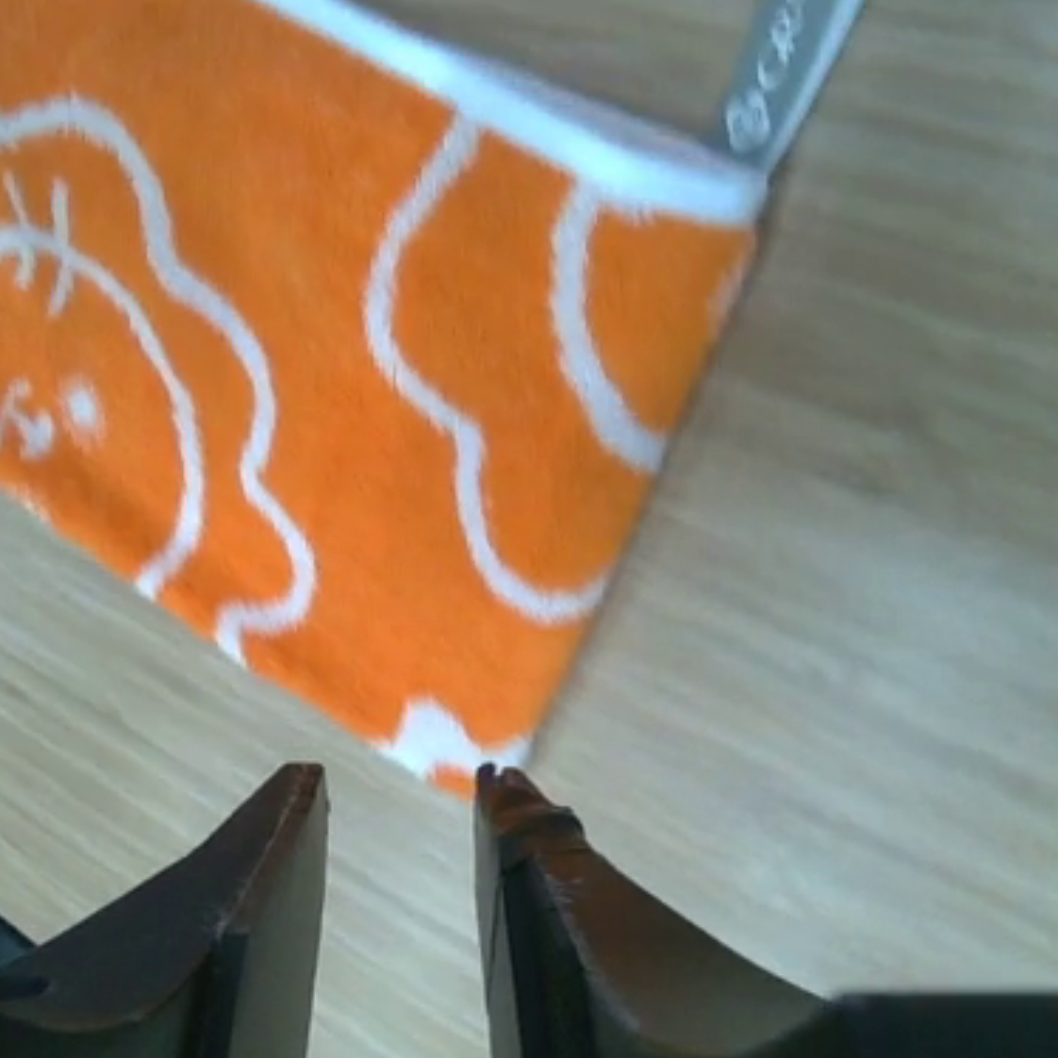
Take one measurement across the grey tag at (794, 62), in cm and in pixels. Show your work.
Actual span: about 1.3 cm
Edge pixels: (748, 41), (825, 77)
Apparent span = sqrt((825 - 748)^2 + (77 - 41)^2) = 85 px
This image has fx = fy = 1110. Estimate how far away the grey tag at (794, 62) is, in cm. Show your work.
Distance from the camera = focal length * actual span / apparent span = 1110 * 1.3 / 85 = 17.0 cm
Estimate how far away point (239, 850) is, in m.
0.106
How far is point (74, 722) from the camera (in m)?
0.337
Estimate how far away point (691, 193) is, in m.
0.161
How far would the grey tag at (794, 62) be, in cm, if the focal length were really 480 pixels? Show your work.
Distance from the camera = focal length * actual span / apparent span = 480 * 1.3 / 85 = 7.3 cm
